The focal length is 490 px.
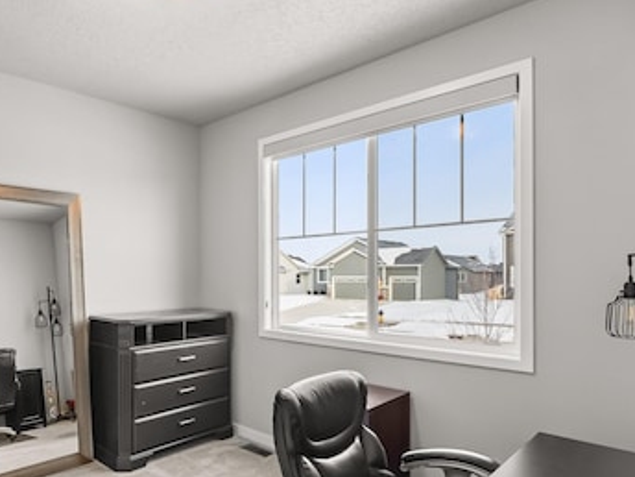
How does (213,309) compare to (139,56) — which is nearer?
(139,56)

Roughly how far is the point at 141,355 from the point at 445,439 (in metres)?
2.08

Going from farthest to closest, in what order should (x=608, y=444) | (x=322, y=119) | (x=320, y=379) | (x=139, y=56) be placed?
1. (x=322, y=119)
2. (x=139, y=56)
3. (x=608, y=444)
4. (x=320, y=379)

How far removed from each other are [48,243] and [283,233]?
1.86 metres

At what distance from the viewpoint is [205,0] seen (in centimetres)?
263

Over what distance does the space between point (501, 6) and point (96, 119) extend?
283 cm

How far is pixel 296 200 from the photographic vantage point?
409 cm

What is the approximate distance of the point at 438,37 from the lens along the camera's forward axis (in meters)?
3.25

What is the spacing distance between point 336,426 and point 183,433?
85.4 inches

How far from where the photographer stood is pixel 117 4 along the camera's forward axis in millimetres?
2563

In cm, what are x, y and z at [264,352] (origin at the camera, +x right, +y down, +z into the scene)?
(-45, 94, 396)

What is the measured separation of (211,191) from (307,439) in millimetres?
3185

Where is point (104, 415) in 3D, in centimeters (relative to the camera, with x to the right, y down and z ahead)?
(-158, 131, 330)

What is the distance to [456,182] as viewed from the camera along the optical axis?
10.7ft

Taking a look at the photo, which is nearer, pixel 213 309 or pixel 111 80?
pixel 111 80

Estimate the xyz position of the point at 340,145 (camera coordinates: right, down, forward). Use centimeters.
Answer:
(13, -67, 381)

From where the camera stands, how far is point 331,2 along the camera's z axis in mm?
2770

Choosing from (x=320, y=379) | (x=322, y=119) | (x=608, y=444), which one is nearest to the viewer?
(x=320, y=379)

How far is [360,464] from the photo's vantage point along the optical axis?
1938 mm

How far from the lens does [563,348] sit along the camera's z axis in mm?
2714

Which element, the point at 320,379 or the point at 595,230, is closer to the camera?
the point at 320,379

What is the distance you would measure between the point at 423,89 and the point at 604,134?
101cm

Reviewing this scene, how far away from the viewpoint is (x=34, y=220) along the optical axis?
3.24 meters
